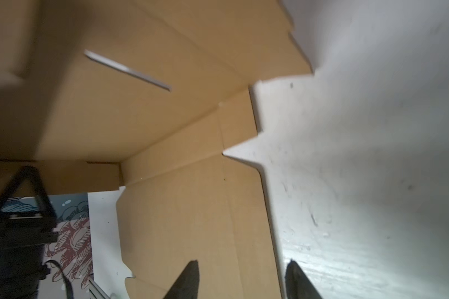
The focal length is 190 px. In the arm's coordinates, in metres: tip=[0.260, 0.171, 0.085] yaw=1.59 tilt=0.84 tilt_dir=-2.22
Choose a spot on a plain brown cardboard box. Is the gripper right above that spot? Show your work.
Plain brown cardboard box: at (83, 115)
Spot straight below the gripper: (299, 232)
Error right in the image ≈ -0.152 m
Error up in the image ≈ 0.091 m
Image right, in the arm's axes = (cos(yaw), sin(yaw)) = (cos(1.59), sin(1.59)) = (-0.019, 1.000)
Image up, in the arm's axes = (-sin(yaw), cos(yaw)) = (-1.000, -0.019)
Move = error right × image right + error up × image up = -0.152 × (-0.019, 1.000) + 0.091 × (-1.000, -0.019) = (-0.088, -0.154) m
New position = tip + move = (0.260, 0.171) + (-0.088, -0.154) = (0.172, 0.017) m
Length of the move = √((-0.088)² + (-0.154)²) = 0.177 m
Lined up (within 0.02 m)? 0.177 ≥ 0.02, so no
